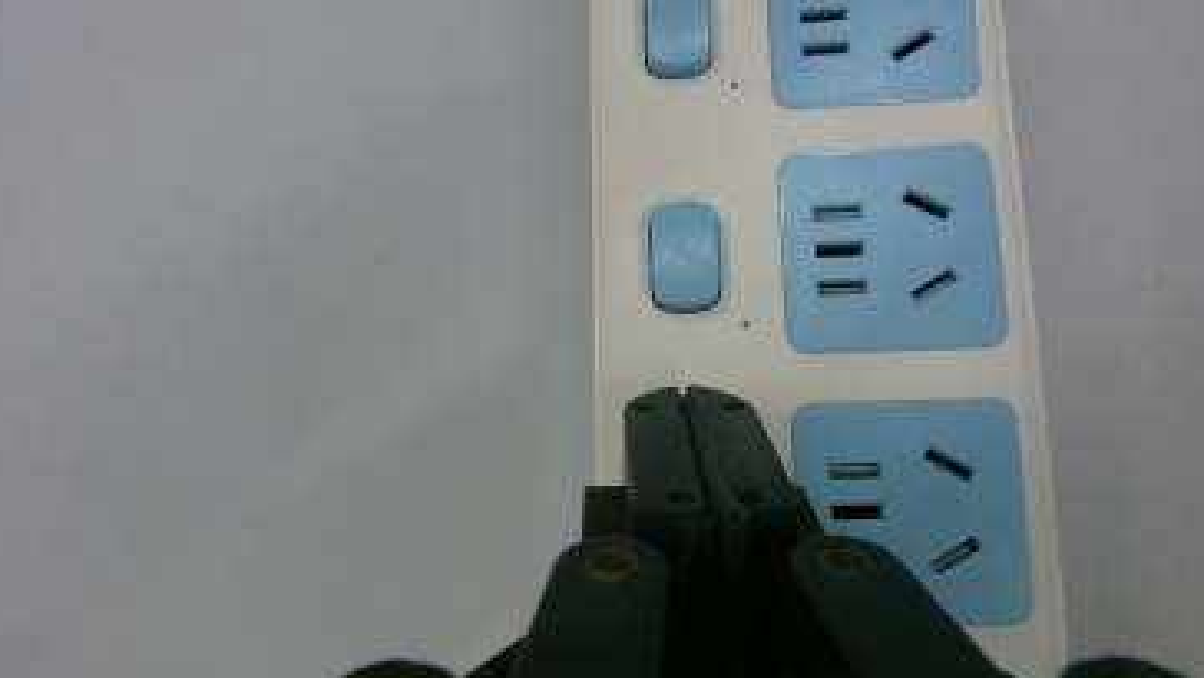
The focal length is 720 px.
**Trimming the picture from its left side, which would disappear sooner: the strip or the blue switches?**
the blue switches

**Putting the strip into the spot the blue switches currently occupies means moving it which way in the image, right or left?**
left

